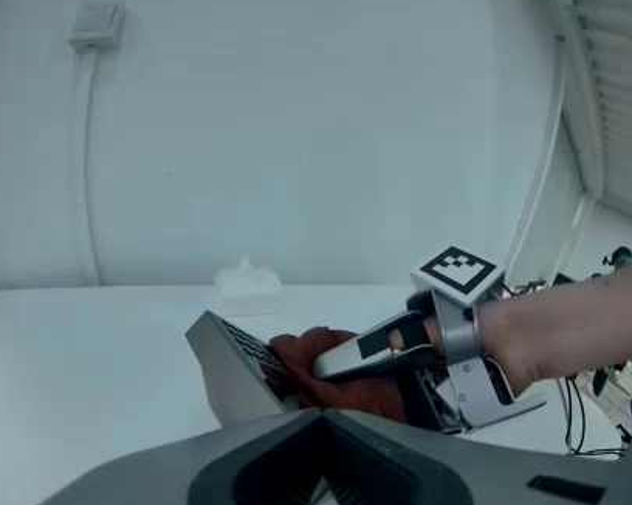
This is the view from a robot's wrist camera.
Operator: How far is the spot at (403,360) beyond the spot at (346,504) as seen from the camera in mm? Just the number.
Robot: 99
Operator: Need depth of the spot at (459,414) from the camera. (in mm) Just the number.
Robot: 119
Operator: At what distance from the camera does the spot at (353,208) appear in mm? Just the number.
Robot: 597
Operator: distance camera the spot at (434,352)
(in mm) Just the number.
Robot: 160
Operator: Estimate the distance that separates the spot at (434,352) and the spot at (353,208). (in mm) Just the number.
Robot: 476
